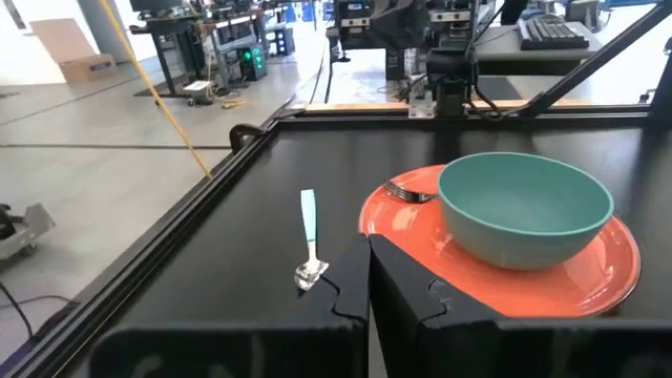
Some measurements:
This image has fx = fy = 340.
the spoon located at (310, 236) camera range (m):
0.40
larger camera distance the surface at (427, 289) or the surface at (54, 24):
surface at (54, 24)
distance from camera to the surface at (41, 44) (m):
4.47
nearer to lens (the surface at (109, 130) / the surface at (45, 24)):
surface at (109, 130)
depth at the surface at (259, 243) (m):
0.41
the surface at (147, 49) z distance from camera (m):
4.43
